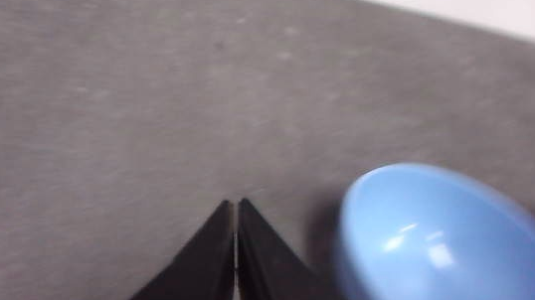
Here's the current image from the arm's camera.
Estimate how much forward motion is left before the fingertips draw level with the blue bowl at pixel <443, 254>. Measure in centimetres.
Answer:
13.4 cm
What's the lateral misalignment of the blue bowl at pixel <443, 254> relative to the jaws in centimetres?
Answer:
right by 13.2 cm
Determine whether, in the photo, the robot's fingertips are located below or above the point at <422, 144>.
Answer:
below
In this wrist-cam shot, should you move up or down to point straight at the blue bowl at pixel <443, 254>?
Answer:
down
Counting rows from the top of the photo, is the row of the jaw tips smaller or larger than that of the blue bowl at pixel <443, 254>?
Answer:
smaller
